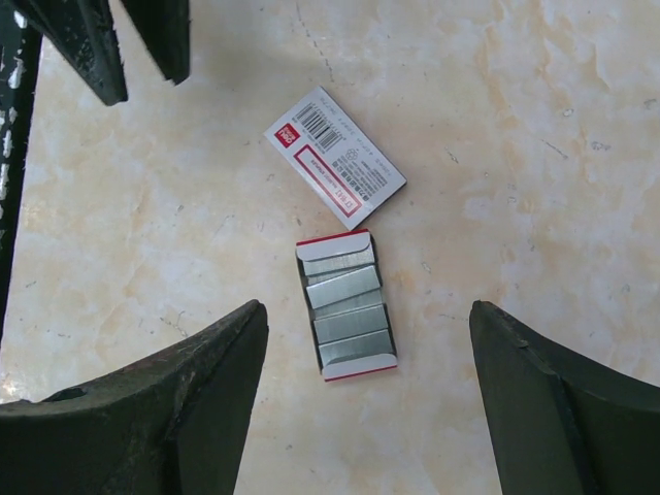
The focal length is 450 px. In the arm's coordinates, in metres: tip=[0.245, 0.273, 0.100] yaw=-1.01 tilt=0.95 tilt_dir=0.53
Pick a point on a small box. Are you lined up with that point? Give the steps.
Small box: pixel (314, 134)
Spot straight below the gripper: (367, 303)
Error right in the image ≈ -0.028 m
Error up in the image ≈ 0.086 m
Image right, in the arm's axes = (cos(yaw), sin(yaw)) = (cos(-1.01), sin(-1.01)) = (0.532, -0.847)
Image up, in the arm's axes = (-sin(yaw), cos(yaw)) = (0.847, 0.532)
Move = error right × image right + error up × image up = -0.028 × (0.532, -0.847) + 0.086 × (0.847, 0.532) = (0.058, 0.069) m
New position = tip + move = (0.245, 0.273) + (0.058, 0.069) = (0.303, 0.342) m
Distance to move = √(0.058² + 0.069²) = 0.090 m
Lined up (within 0.02 m)? 0.090 ≥ 0.02, so no
